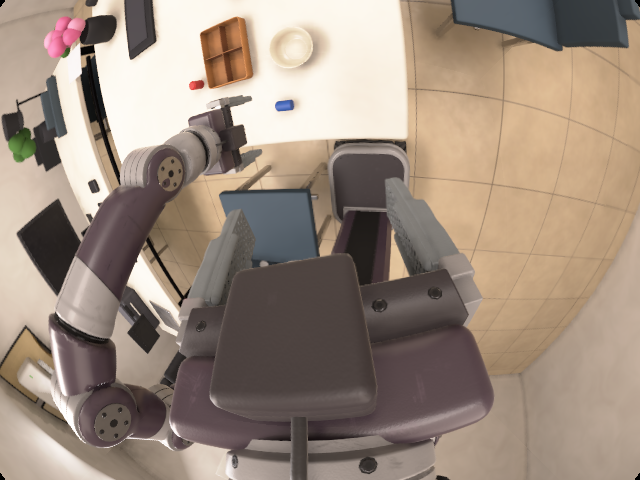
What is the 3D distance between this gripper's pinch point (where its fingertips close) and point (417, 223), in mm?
72

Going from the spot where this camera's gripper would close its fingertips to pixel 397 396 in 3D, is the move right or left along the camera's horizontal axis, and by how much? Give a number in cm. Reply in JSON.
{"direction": "right", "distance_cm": 2.1}

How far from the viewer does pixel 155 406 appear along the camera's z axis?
0.657ft

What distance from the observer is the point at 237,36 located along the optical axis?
431 millimetres

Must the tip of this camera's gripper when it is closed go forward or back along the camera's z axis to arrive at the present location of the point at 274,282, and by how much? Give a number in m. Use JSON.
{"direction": "back", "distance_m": 0.104}

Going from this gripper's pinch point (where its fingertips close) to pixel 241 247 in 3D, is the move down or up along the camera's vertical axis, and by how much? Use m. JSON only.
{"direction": "down", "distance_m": 0.024}

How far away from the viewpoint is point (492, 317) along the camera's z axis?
1.74m

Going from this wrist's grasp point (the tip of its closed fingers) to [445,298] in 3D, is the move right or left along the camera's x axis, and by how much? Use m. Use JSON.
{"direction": "right", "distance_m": 0.041}

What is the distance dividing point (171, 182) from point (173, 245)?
102.82 inches

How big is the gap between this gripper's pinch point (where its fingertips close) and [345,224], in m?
0.96

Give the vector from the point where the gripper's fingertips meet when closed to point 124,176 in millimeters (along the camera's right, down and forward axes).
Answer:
(-208, -49, 33)

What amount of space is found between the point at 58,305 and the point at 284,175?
1.46 metres

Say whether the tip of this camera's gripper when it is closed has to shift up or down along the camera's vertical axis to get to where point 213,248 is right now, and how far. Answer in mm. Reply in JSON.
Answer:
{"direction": "down", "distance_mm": 24}

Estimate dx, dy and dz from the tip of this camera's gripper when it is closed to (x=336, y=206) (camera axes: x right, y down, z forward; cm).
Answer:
(9.0, -15.7, 108.9)

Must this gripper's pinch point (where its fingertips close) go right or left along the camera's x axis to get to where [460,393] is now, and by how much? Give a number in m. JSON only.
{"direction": "right", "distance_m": 0.036}

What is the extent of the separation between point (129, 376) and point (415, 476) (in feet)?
13.35

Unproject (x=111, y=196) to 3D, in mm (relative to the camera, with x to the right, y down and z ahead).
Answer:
(-205, -43, 168)

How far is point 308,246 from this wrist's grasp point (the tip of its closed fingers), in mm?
995

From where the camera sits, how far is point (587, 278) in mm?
1165

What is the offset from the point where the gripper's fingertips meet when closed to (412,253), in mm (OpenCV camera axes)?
(49, 27, -44)
